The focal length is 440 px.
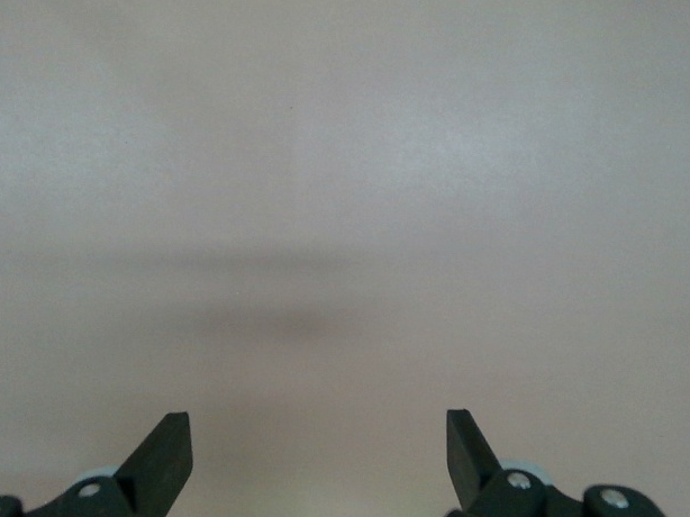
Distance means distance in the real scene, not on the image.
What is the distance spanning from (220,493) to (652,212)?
774 mm

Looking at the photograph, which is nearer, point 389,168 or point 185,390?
point 389,168

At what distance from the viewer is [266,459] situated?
0.68 meters

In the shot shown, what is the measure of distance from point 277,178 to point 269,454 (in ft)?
1.41

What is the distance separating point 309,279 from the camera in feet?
2.08

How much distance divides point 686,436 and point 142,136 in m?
0.91

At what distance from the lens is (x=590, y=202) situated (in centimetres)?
59.3

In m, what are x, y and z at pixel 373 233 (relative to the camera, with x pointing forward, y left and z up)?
(0.619, -0.041, 0.036)

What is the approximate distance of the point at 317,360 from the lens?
65.3cm

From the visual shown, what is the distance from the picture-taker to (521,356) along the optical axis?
63.2 centimetres

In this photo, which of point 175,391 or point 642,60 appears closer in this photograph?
point 642,60

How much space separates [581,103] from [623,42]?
0.294ft

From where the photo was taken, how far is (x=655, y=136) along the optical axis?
1.882 ft

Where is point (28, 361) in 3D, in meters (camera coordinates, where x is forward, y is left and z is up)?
(0.683, 0.498, -0.162)

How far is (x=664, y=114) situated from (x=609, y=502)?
2.121ft

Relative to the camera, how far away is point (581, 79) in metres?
0.57

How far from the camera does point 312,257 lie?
630 mm

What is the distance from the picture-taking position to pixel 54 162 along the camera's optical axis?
2.063 ft

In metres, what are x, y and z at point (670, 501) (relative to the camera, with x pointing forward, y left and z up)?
(0.652, -0.495, -0.370)

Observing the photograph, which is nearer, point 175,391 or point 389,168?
point 389,168

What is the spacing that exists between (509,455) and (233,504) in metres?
0.45
